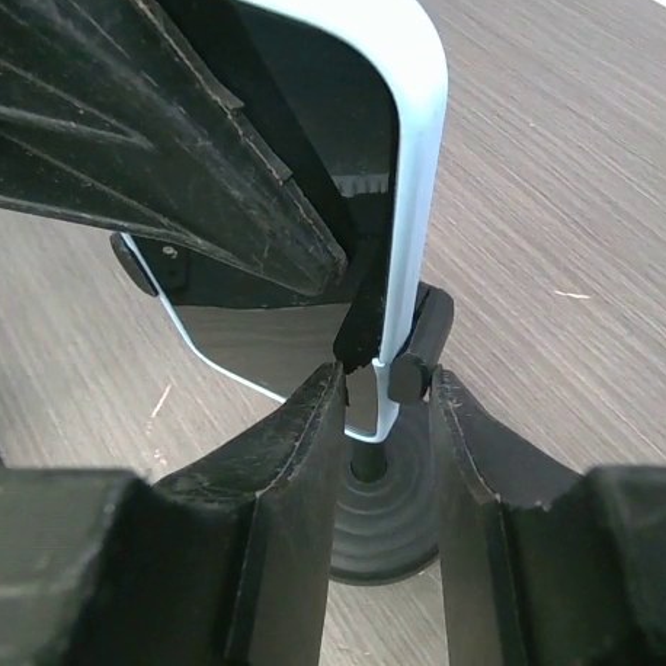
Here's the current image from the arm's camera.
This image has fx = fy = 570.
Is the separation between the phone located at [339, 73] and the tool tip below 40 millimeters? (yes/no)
no
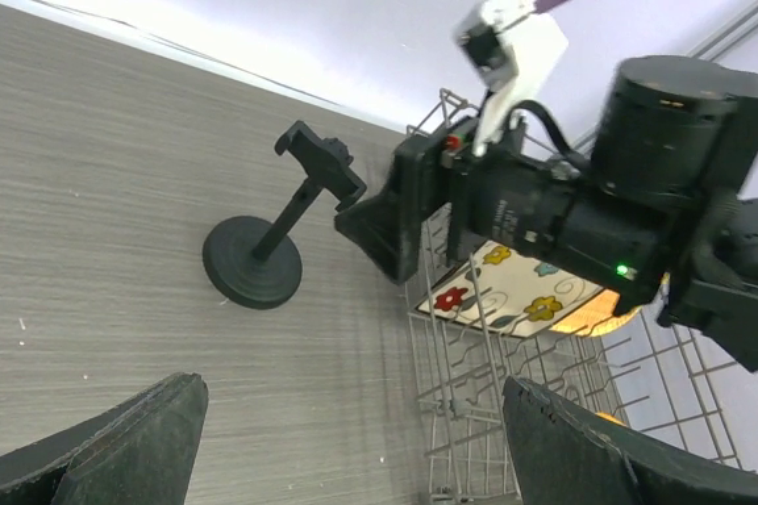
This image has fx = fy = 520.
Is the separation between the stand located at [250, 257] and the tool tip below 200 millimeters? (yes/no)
no
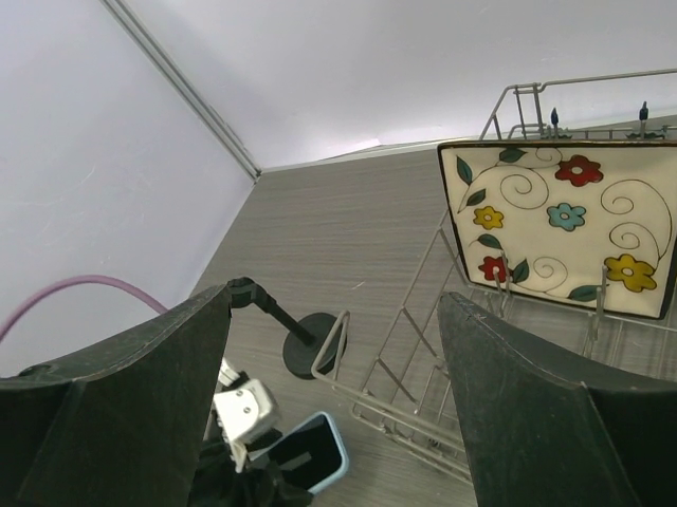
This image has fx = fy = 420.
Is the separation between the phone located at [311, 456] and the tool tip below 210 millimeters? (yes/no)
no
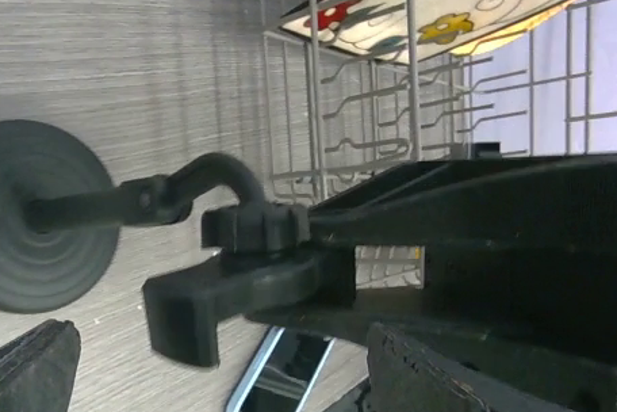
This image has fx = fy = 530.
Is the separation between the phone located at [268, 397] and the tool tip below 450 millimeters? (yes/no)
yes
